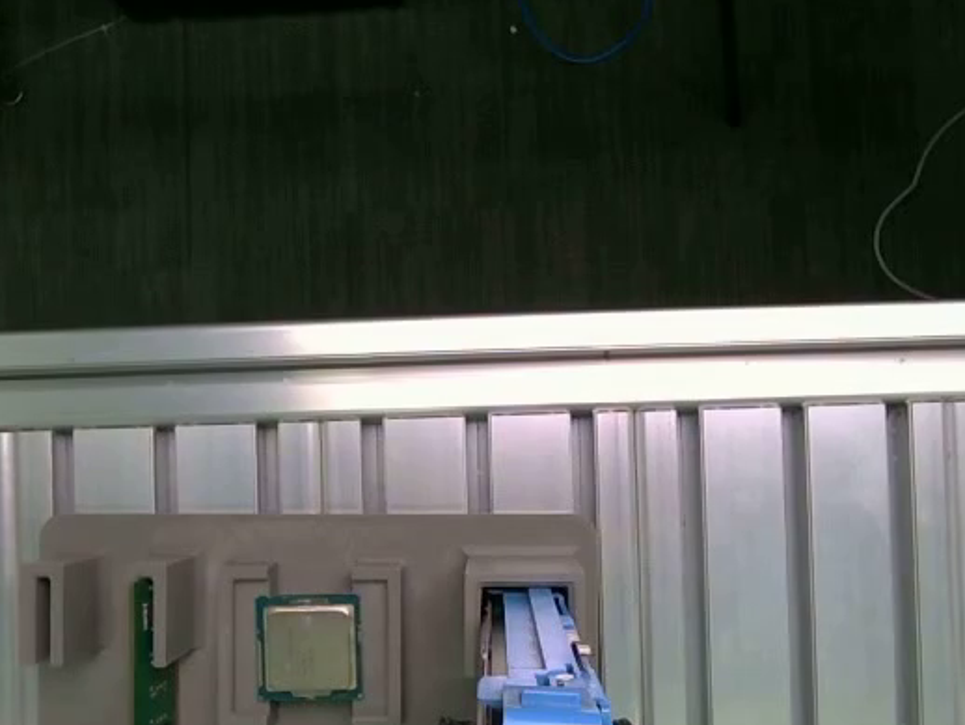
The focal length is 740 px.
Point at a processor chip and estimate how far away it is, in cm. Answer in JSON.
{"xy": [308, 634], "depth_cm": 25.7}
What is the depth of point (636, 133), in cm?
110.1
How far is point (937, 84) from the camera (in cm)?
111.0
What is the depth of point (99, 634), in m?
0.266
